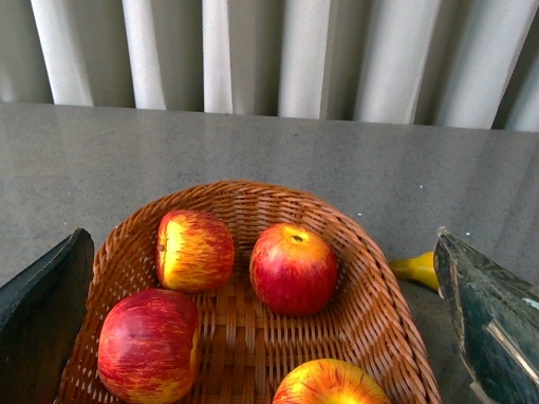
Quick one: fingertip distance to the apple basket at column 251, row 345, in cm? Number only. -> 25.7
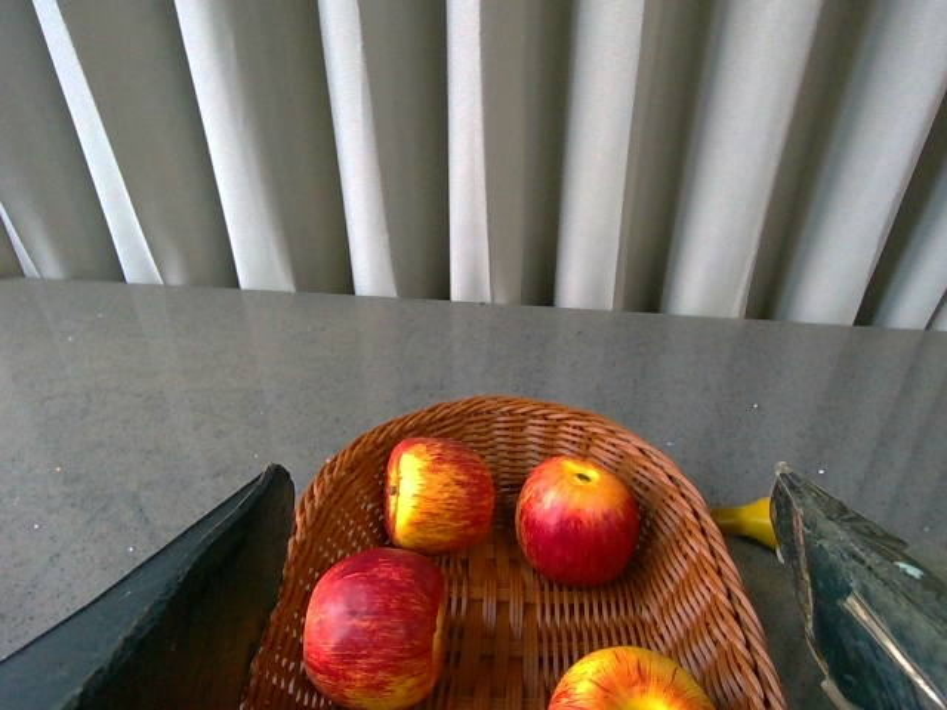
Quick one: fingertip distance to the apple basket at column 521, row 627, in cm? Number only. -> 25.6
